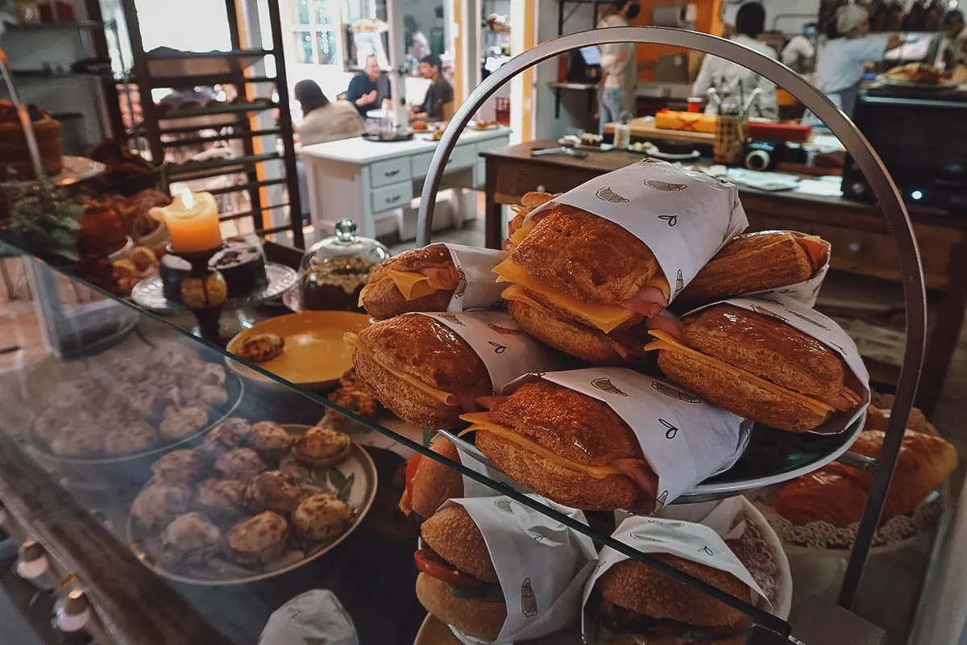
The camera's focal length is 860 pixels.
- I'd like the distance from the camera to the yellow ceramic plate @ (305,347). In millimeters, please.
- About 1022mm
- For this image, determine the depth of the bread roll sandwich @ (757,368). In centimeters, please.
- About 49.8cm
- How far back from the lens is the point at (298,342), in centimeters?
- About 103.7cm
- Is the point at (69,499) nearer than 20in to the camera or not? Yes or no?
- No
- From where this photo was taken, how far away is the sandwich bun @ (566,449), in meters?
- About 0.478m
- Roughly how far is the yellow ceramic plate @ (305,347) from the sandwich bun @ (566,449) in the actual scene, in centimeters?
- About 60.2cm
